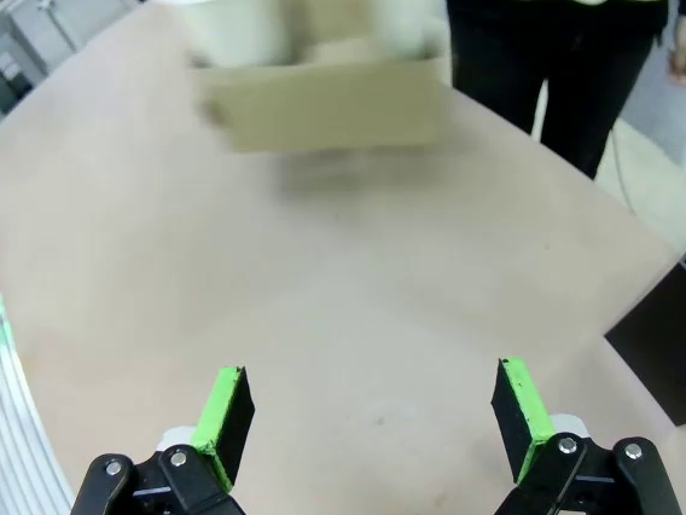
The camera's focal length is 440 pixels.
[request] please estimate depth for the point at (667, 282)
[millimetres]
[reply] 216 mm.
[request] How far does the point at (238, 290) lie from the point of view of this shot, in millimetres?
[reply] 408 mm.
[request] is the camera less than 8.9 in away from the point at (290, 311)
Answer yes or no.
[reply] No.
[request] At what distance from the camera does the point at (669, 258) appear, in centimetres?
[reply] 33.8 cm.
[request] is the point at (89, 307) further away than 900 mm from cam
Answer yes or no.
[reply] No.
